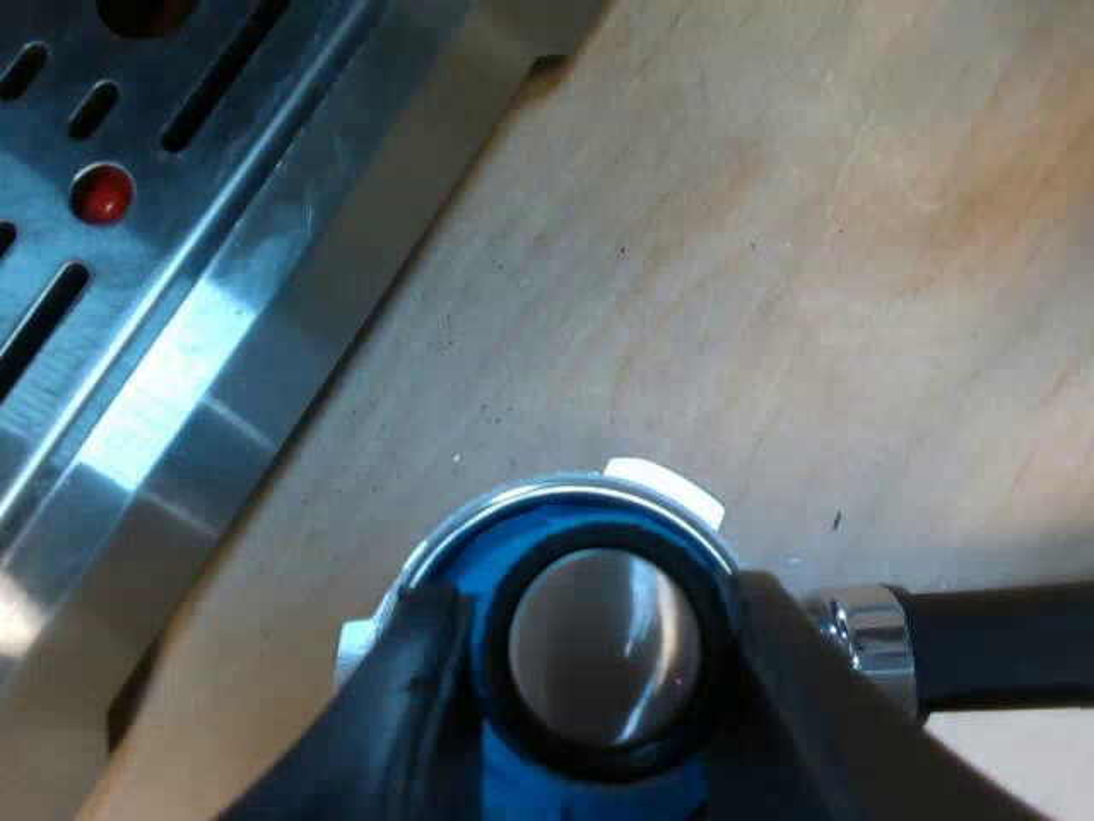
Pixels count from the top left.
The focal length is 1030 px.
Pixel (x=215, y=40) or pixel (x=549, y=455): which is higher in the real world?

pixel (x=215, y=40)

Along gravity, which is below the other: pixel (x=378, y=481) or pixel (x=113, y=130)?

pixel (x=378, y=481)

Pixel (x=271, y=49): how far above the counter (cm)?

4.9

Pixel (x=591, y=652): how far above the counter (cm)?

9.9

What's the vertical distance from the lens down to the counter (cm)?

19.9

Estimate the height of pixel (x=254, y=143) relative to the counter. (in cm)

4.6

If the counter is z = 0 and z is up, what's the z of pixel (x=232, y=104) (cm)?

4.9

